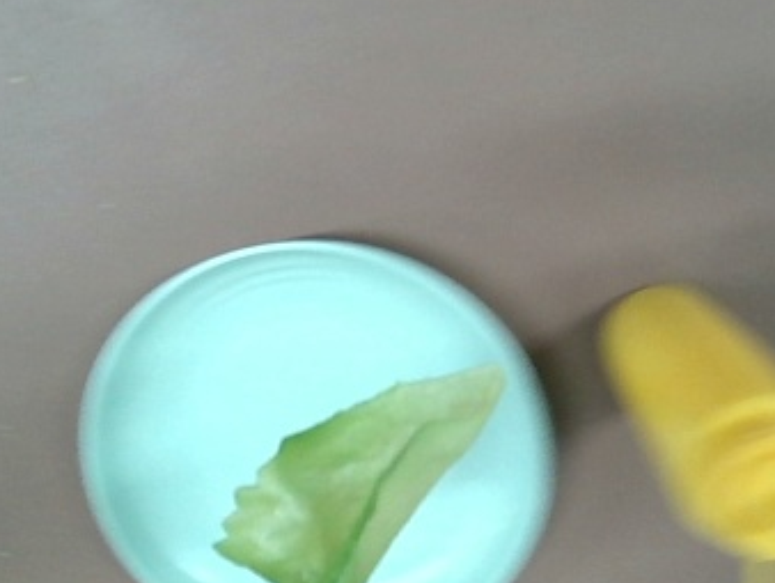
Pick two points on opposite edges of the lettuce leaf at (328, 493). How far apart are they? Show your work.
Actual size: about 2.5 cm
Edge pixels: (268, 459), (397, 533)
Apparent size = sqrt((397 - 268)^2 + (533 - 459)^2) = 149 px
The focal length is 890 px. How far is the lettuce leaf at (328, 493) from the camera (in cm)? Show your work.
Depth = focal length * actual size / apparent size = 890 * 2.5 / 149 = 14.9 cm
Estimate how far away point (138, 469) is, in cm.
40.0
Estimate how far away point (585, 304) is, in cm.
37.7
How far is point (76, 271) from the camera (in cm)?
38.8
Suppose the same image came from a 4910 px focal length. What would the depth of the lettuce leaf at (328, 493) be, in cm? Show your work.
Depth = focal length * actual size / apparent size = 4910 * 2.5 / 149 = 82.4 cm
